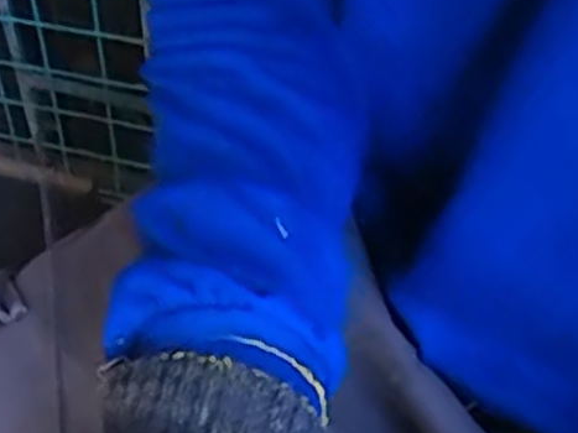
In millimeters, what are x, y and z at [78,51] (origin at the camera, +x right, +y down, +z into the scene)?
(-189, -148, 780)

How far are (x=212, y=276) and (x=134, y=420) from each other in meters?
0.046

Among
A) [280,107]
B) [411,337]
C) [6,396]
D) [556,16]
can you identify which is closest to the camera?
[556,16]

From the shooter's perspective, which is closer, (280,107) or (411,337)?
(280,107)

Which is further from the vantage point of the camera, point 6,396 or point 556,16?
point 6,396

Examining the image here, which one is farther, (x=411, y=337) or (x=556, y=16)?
(x=411, y=337)

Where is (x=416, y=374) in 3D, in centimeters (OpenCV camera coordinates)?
(5.3, 6.7, 38.9)

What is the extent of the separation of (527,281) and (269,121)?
10.8 cm

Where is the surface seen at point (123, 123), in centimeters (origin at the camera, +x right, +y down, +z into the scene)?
(-15.8, -8.9, 83.4)

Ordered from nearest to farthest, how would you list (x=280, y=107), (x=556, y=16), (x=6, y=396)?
1. (x=556, y=16)
2. (x=280, y=107)
3. (x=6, y=396)

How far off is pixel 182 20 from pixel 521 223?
141 millimetres

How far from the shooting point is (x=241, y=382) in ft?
0.788

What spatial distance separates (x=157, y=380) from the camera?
0.821 ft

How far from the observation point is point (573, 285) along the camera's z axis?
1.025 feet

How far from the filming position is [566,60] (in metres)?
0.248

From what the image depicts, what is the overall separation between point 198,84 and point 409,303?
0.133m

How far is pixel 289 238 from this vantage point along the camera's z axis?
0.922 feet

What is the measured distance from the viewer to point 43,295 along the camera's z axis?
1.246 ft

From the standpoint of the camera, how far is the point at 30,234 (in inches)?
25.13

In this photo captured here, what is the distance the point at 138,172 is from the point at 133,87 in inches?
4.77

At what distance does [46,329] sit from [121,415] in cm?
12.7

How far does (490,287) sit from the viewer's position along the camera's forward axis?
34.3 cm

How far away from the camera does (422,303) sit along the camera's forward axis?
1.228 feet
